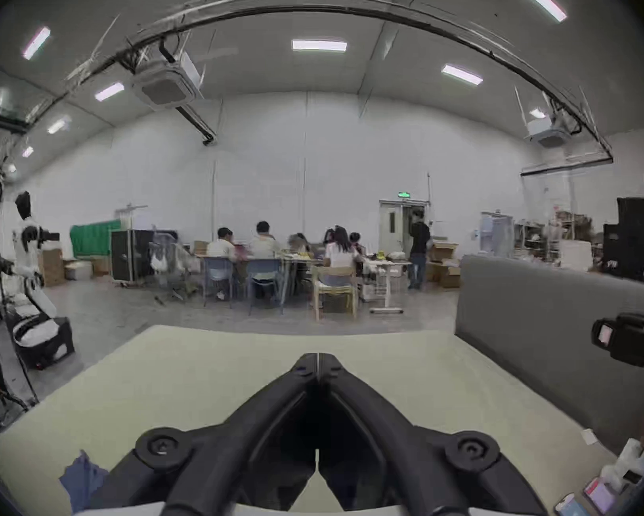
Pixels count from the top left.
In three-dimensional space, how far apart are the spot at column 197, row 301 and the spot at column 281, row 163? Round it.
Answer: ~4.1 metres
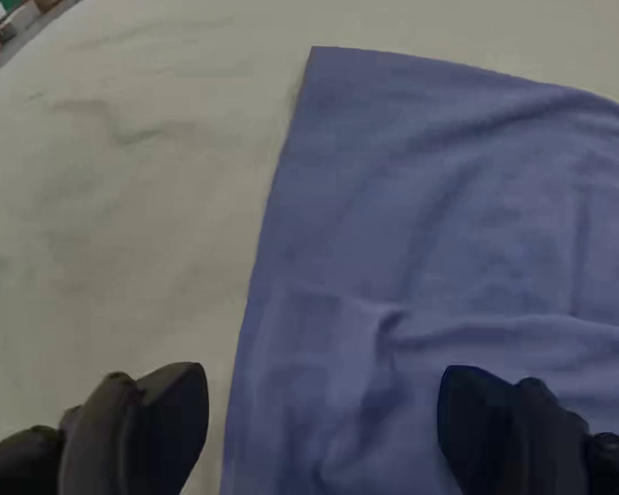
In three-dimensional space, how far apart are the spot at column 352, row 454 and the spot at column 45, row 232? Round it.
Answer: ~0.2 metres
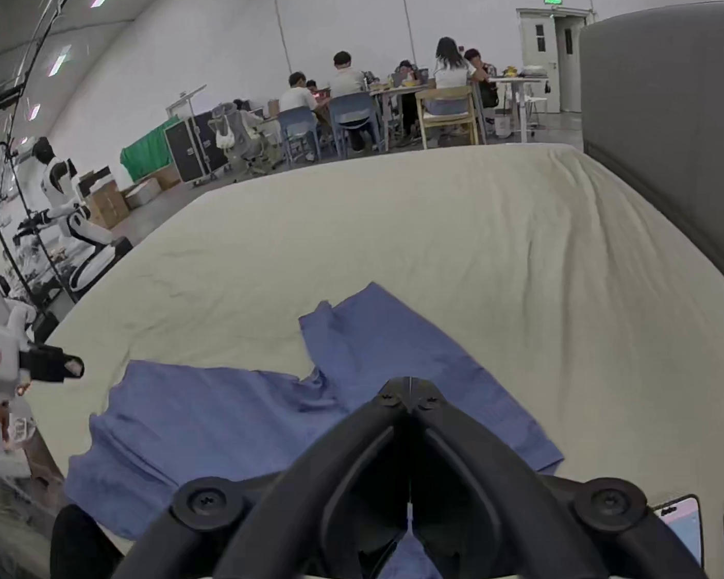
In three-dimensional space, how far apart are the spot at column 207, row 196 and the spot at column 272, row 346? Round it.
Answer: ~1.4 metres
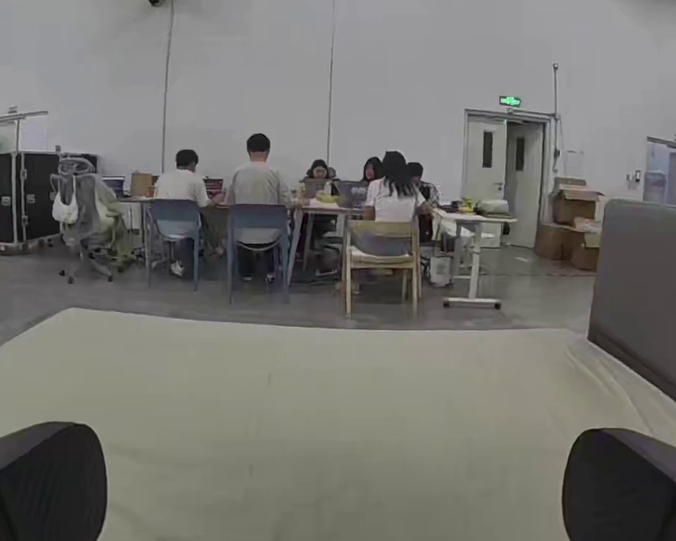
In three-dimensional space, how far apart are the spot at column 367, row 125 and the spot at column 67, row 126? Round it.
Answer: ~5.0 metres
